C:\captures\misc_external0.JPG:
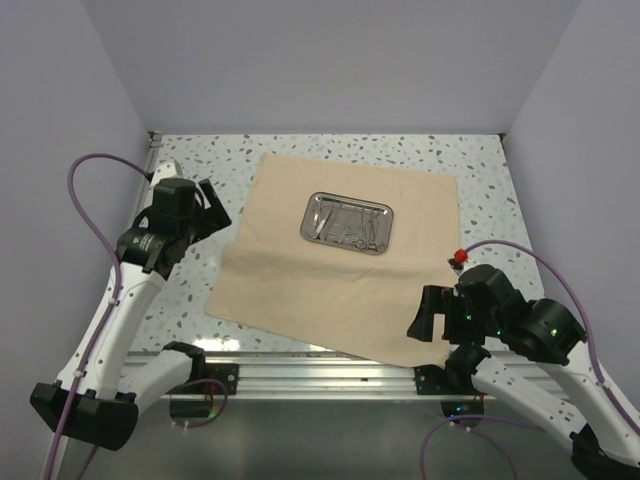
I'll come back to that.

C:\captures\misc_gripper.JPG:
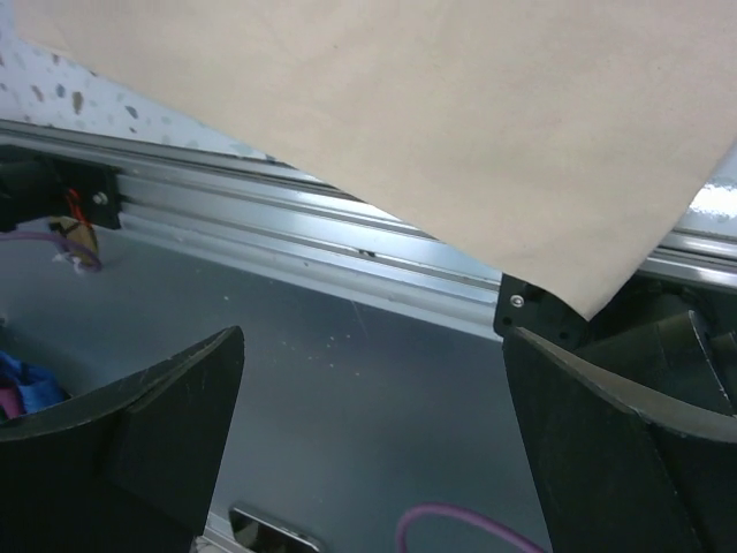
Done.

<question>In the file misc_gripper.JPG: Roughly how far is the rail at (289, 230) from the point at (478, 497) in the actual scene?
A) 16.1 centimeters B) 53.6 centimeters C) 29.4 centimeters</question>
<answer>C) 29.4 centimeters</answer>
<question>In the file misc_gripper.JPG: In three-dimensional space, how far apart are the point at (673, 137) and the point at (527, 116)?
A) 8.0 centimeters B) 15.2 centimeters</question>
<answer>A) 8.0 centimeters</answer>
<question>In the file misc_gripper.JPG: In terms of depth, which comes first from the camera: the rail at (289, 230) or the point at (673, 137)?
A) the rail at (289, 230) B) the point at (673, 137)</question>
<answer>B) the point at (673, 137)</answer>
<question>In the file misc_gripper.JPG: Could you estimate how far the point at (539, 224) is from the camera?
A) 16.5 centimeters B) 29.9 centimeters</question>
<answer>B) 29.9 centimeters</answer>
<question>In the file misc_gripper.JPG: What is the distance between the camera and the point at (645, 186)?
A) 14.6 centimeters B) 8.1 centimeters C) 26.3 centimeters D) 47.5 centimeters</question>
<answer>C) 26.3 centimeters</answer>
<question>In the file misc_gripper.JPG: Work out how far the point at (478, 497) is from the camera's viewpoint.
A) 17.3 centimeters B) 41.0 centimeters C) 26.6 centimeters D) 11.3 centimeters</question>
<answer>B) 41.0 centimeters</answer>
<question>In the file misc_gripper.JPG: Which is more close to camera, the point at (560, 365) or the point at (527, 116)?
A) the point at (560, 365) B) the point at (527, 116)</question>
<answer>A) the point at (560, 365)</answer>
